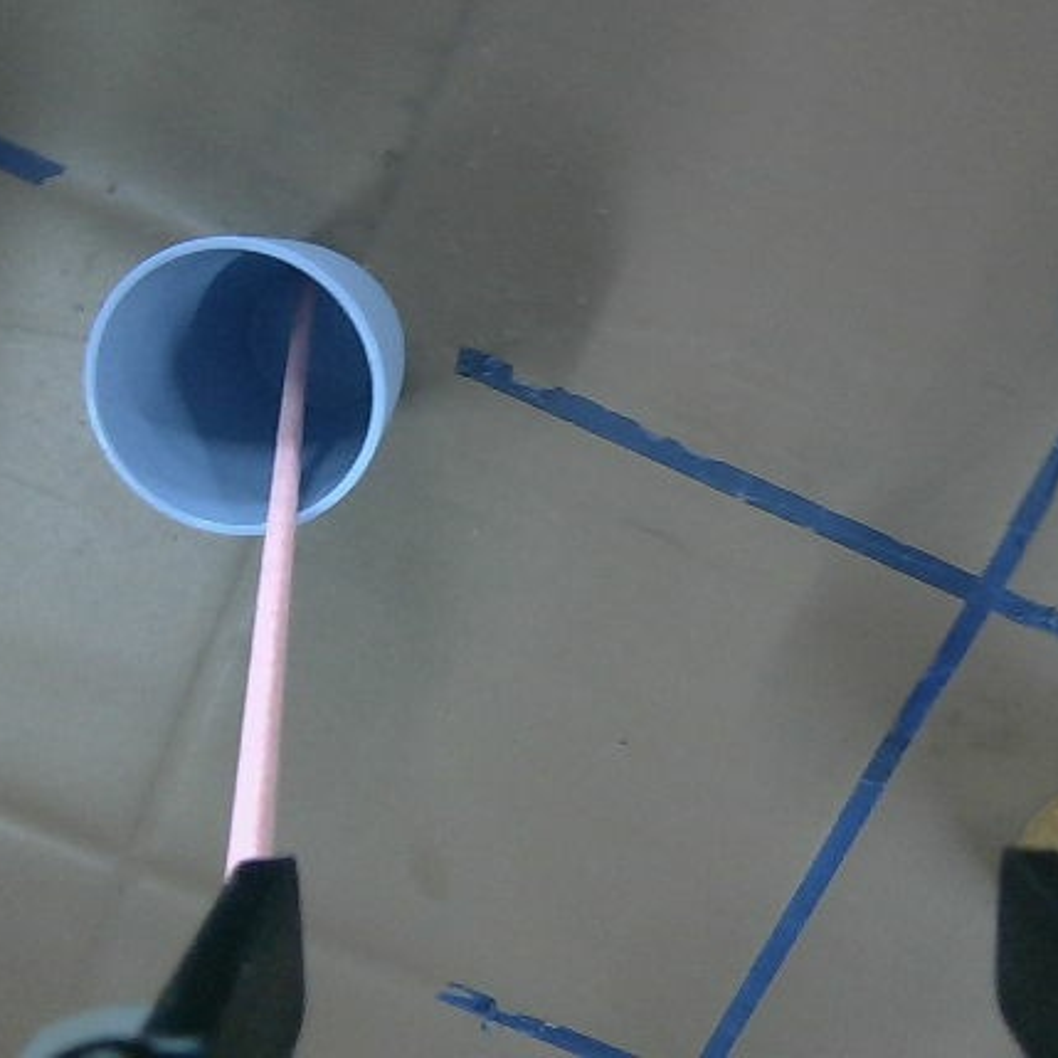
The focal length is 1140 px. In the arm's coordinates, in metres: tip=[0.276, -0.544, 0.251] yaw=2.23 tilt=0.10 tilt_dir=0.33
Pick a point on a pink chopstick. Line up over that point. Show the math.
Pink chopstick: at (270, 632)
Going straight down, the gripper lands at: (616, 497)
Offset right in the image ≈ -0.084 m
Offset up in the image ≈ -0.001 m
Image right, in the arm's axes = (cos(yaw), sin(yaw)) = (cos(2.23), sin(2.23)) = (-0.612, 0.790)
Image up, in the arm's axes = (-sin(yaw), cos(yaw)) = (-0.790, -0.612)
Move = offset right · image right + offset up · image up = -0.084 · (-0.612, 0.790) + (-0.001) · (-0.790, -0.612) = (0.052, -0.066) m
New position = tip + move = (0.276, -0.544) + (0.052, -0.066) = (0.328, -0.610) m
Length of the move = √(0.052² + (-0.066)²) = 0.084 m
Lined up before moving (within 0.02 m)? 0.084 ≥ 0.02, so no
